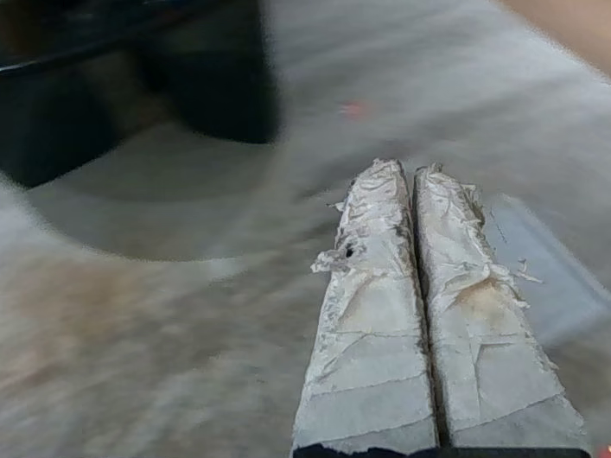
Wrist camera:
Question: Which is at less depth: pixel x=159, y=179 or pixel x=133, y=305?
Answer: pixel x=133, y=305

Question: Which lies at the greater depth: pixel x=131, y=11 or pixel x=264, y=117?
Answer: Pixel x=264, y=117, I'd say.

Question: how far between pixel x=133, y=305 and pixel x=264, y=117
Report lengths in meters.
Answer: It's about 0.436 m.

Question: what is distance of pixel x=257, y=123 to the camera
Report lengths in meters.
Answer: Depth: 1.142 m.

Question: Q: distance between pixel x=344, y=81 and pixel x=257, y=123 in meters?
Answer: They're about 0.261 m apart.

Question: What distance separates pixel x=344, y=81 from the camera in meters?
Answer: Its depth is about 1.274 m.

Question: How far does the camera sit from pixel x=582, y=48 in meters?
Answer: About 1.202 m from the camera.

